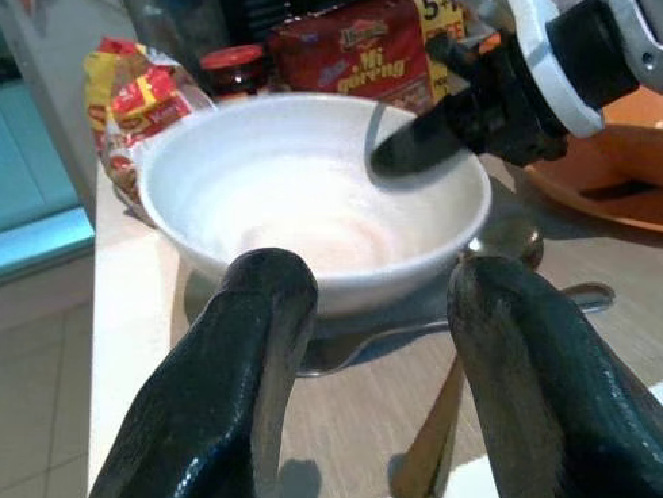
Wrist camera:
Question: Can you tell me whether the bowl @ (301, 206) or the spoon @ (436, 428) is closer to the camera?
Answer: the spoon

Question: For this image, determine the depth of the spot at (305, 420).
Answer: approximately 24.4 cm

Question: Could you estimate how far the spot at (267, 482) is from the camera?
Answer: approximately 7.2 cm

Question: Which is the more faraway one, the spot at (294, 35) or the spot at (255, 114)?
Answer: the spot at (294, 35)

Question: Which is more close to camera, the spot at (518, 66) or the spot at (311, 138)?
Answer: the spot at (518, 66)

